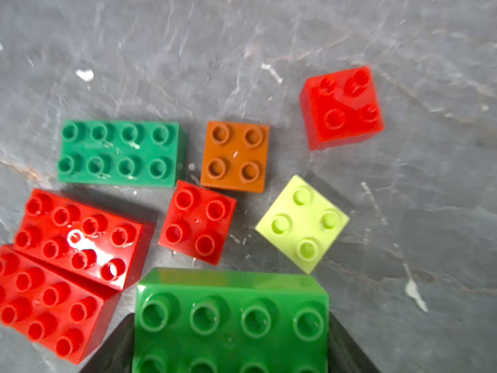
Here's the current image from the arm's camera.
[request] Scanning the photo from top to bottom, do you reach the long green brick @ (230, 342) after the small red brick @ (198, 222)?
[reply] yes
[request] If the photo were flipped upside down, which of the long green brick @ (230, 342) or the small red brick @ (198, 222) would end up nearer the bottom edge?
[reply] the small red brick
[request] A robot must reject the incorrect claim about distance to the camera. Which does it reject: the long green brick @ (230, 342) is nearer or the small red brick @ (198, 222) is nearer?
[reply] the small red brick is nearer
